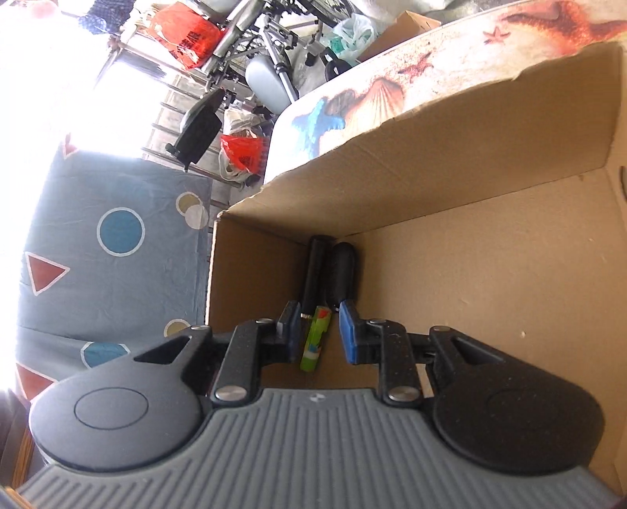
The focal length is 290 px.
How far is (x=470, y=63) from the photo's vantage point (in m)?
0.229

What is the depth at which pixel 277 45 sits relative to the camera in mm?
848

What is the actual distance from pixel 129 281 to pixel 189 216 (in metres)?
0.434

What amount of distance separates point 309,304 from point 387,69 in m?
0.290

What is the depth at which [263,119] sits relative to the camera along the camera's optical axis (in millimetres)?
1331

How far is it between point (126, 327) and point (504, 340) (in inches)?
50.75

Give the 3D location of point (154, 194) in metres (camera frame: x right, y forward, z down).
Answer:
(-0.762, 1.211, -0.215)

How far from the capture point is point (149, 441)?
0.121 feet

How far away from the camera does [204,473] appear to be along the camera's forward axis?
0.033m

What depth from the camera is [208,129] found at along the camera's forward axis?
97.2 centimetres

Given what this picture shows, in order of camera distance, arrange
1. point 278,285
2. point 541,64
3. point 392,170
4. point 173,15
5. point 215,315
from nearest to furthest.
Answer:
point 541,64, point 392,170, point 215,315, point 278,285, point 173,15

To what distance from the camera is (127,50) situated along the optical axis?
3.749 feet

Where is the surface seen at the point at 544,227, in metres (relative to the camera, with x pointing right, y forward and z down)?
(0.161, 0.162, -0.009)

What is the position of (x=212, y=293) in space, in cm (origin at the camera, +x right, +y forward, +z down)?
(-8.8, 23.2, 4.5)

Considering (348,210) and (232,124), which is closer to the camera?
(348,210)

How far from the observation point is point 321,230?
276 millimetres

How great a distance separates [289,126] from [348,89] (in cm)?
11.8

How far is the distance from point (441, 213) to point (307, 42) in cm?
103.1

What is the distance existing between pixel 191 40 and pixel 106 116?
61.7 centimetres

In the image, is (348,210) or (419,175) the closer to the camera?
(419,175)

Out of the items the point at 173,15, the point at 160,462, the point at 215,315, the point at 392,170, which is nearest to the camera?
the point at 160,462

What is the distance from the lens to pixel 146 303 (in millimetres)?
1096

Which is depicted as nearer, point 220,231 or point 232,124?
point 220,231
